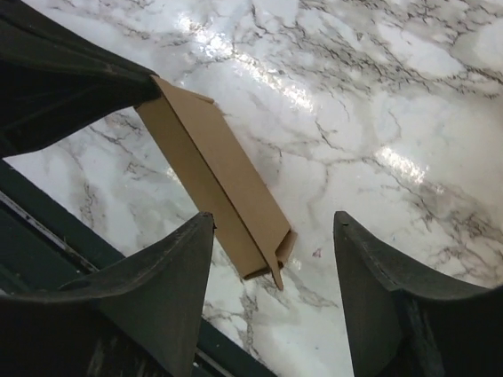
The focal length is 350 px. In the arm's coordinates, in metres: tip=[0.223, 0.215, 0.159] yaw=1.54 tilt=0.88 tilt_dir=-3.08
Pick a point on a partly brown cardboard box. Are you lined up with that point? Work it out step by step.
Partly brown cardboard box: pixel (192, 135)
Spot straight below the gripper: (299, 197)
Gap right in the picture ≈ -0.055 m
Gap up in the picture ≈ 0.043 m
Picture right, in the arm's axes = (cos(yaw), sin(yaw)) = (cos(1.54), sin(1.54)) = (0.031, 1.000)
Picture up, in the arm's axes = (-sin(yaw), cos(yaw)) = (-1.000, 0.031)
Move = gap right × picture right + gap up × picture up = -0.055 × (0.031, 1.000) + 0.043 × (-1.000, 0.031) = (-0.045, -0.054) m
Goal = tip + move = (0.223, 0.215) + (-0.045, -0.054) = (0.178, 0.161) m
Length of the move = √((-0.045)² + (-0.054)²) = 0.070 m
Lined up (within 0.02 m)? 0.070 ≥ 0.02, so no
